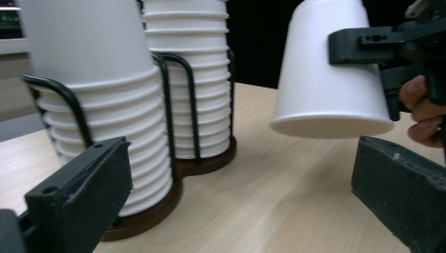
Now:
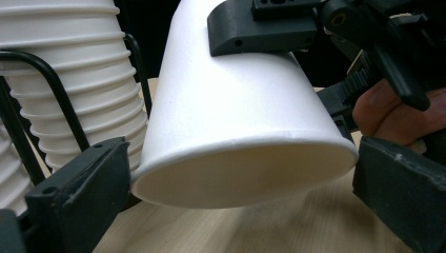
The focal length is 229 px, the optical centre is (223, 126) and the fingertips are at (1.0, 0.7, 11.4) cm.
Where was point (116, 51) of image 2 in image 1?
[222, 59]
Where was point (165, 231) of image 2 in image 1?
[241, 189]
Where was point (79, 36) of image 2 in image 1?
[206, 48]
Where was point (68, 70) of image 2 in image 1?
[197, 69]
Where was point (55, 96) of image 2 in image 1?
[189, 85]
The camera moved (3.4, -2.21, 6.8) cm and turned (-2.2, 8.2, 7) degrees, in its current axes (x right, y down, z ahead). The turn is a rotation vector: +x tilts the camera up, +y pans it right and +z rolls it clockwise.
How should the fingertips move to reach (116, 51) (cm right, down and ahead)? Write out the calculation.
Same point in image 1: (222, 59)
Lens distortion: small
With the camera's turn undone = (222, 59) rotated by (2.2, -8.2, -7) degrees = (180, 51)
Parallax in x = 180 - 116 = 64 px
Pixels from centre = 180 - 223 = -43 px
Depth = (focal length · move right - pixels from centre · move ahead) / parallax = (229 · 3.4 - (-43) · 6.8) / 64 = (778.6 - (-292.4)) / 64 = 1071 / 64 = 16.7 cm
Right of the camera = (x - centre x) · depth / focal length = (116 - 223) · 16.7 / 229 = -7.8 cm
Down from the camera = (y - centre y) · depth / focal length = (51 - 126) · 16.7 / 229 = -5.5 cm
From the fingertips = (right, down, depth) - fingertips = (-7.8, -5.5, 16.7) - (1.0, 0.7, 11.4) = (-8.8, -6.2, 5.3) cm
Is that point where the fingertips would close? no
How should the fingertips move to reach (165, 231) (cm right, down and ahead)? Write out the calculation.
Same point in image 1: (241, 189)
Lens distortion: small
With the camera's turn undone = (241, 189) rotated by (2.2, -8.2, -7) degrees = (215, 179)
Parallax in y = 179 - 231 = -52 px
Pixels from centre = 179 - 126 = 53 px
Depth = (focal length · move down - pixels from centre · move ahead) / parallax = (229 · (-2.21) - 53 · 6.8) / (-52) = (-506.09 - 360.4) / (-52) = -866.49 / (-52) = 16.7 cm
Right of the camera = (x - centre x) · depth / focal length = (165 - 223) · 16.7 / 229 = -4.2 cm
Down from the camera = (y - centre y) · depth / focal length = (231 - 126) · 16.7 / 229 = 7.7 cm
From the fingertips = (right, down, depth) - fingertips = (-4.2, 7.7, 16.7) - (1.0, 0.7, 11.4) = (-5.2, 7.0, 5.3) cm
Is that point where the fingertips would close? no
